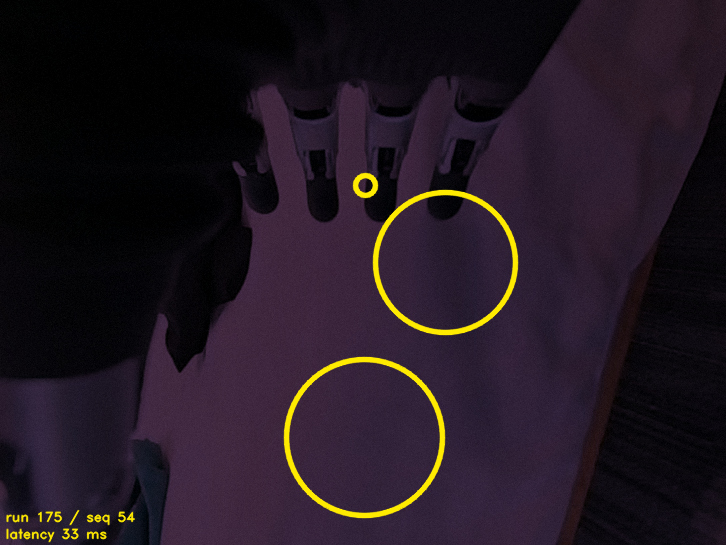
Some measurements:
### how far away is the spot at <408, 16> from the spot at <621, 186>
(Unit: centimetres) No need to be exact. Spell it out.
Twenty-five centimetres.

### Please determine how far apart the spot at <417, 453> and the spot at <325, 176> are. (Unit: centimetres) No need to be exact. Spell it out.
Nineteen centimetres.

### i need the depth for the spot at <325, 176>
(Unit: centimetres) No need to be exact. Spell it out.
Seventeen centimetres.

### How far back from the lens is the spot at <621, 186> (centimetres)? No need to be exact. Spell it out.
Twenty-eight centimetres.

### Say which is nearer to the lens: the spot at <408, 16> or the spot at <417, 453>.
The spot at <408, 16>.

